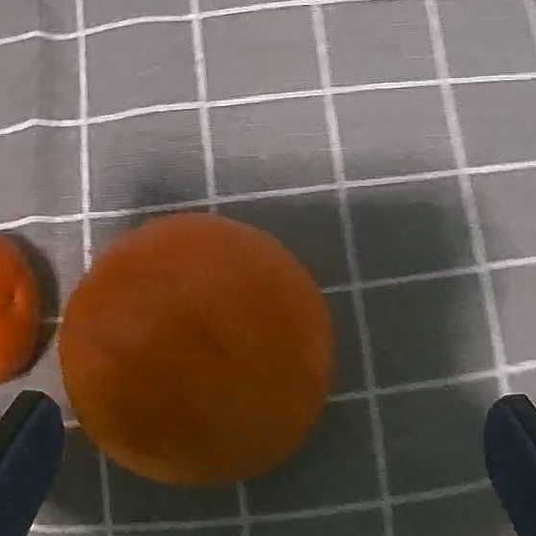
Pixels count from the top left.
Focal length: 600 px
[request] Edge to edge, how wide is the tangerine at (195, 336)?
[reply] I'd estimate 6.2 cm.
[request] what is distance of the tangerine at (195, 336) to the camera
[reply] Looks like 11.9 cm.
